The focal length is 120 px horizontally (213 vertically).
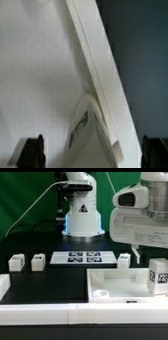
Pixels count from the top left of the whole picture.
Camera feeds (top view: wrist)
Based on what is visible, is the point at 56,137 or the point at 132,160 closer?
the point at 132,160

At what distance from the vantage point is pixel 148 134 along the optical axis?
166 millimetres

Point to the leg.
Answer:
(94, 131)

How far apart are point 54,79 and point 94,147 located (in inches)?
3.83

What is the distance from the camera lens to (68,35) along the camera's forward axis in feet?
0.501

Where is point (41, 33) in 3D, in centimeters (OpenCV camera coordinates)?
(-5.6, -3.6, 15.3)

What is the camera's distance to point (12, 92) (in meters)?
0.160

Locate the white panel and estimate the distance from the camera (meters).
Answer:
(37, 67), 0.157 meters

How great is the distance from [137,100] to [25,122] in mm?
154

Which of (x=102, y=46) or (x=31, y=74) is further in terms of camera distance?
(x=31, y=74)

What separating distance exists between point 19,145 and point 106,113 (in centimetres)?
8.9

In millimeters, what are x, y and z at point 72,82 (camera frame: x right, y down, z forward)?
(-17, 0, 158)

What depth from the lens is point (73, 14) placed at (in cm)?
12.8

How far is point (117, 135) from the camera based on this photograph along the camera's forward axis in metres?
0.137

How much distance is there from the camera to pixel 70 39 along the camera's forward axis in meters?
0.153

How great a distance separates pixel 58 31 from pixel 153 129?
0.149 m

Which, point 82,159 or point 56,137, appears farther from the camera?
point 56,137

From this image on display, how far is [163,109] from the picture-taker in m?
0.163

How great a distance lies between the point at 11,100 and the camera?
0.528ft
